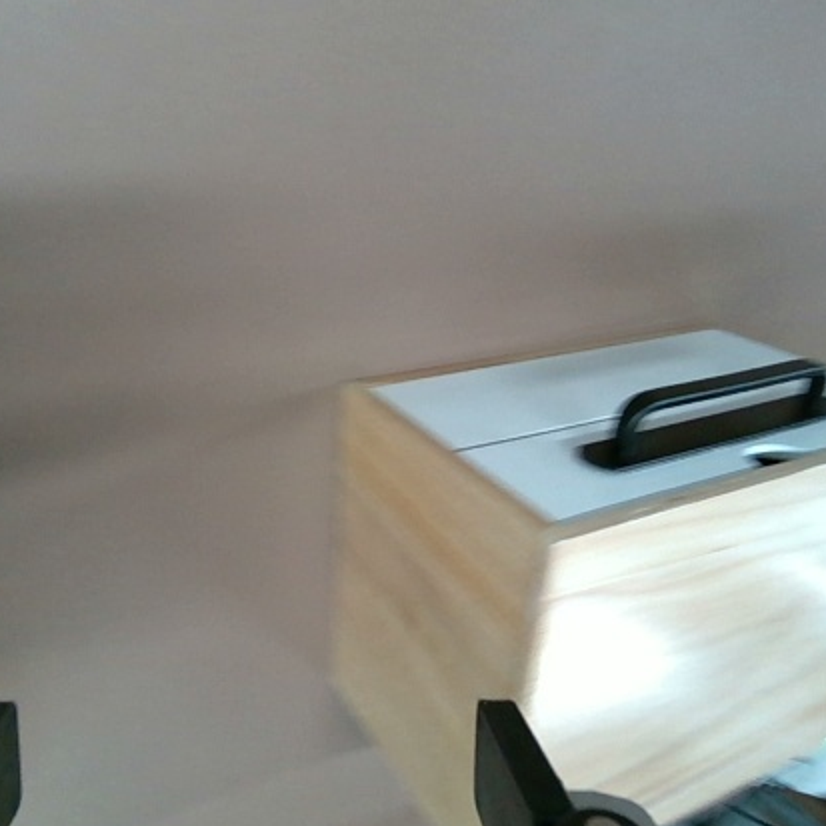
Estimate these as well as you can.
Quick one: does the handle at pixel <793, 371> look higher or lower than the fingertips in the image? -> higher
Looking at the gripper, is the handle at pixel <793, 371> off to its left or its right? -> right
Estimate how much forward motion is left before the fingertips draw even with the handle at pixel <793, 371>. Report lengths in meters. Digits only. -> 0.297
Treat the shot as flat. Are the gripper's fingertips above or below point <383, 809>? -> above
